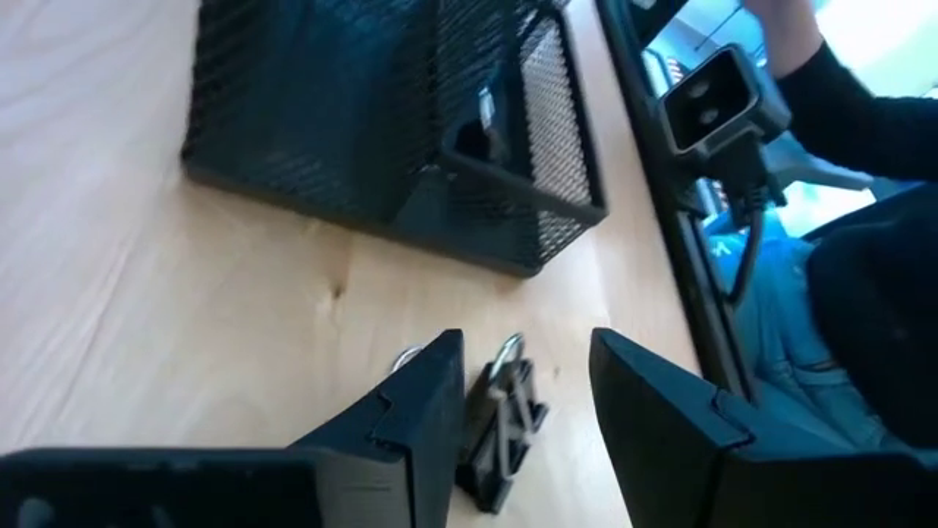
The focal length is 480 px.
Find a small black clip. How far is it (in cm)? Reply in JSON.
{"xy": [506, 412], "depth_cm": 12.1}
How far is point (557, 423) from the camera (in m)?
0.143
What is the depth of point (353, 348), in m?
0.121
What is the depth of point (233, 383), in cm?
10.3
